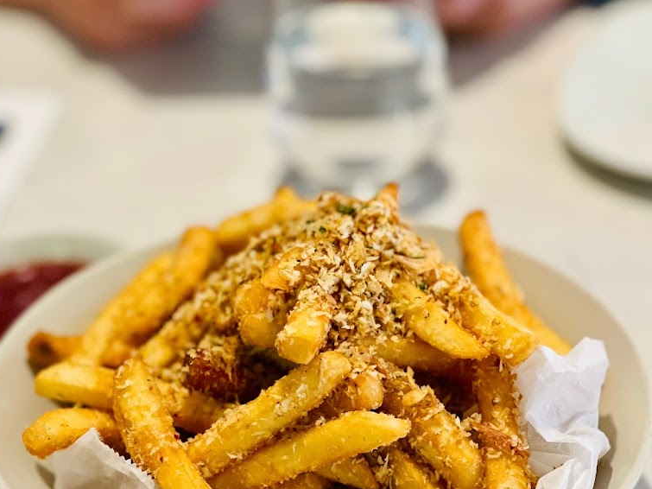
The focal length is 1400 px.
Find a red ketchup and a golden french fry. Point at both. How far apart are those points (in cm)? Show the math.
Red ketchup: pixel (9, 297), depth ≈ 58.7 cm
Golden french fry: pixel (308, 452), depth ≈ 42.0 cm
Difference in the image plane ≈ 12.4 cm
Depth difference = 58.7 − 42.0 = 16.7 cm
Straight-line distance = √(difference in the image plane² + depth difference²) = √(12.4² + 16.7²) = 20.8 cm
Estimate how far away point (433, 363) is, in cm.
44.4
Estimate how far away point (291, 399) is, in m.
0.422
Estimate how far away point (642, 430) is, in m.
0.440
